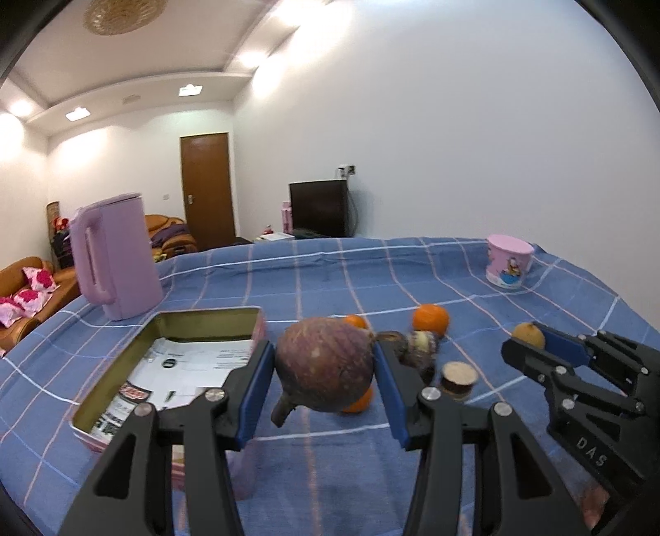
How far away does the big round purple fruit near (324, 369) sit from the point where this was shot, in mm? Its depth is about 98 mm.
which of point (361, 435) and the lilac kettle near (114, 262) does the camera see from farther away The lilac kettle near (114, 262) is more distant.
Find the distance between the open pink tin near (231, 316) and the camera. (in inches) The open pink tin near (231, 316) sits about 11.0 in away.
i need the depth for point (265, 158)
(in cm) 284.8 cm.
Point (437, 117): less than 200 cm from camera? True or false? true
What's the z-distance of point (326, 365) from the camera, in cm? About 9.8 cm.
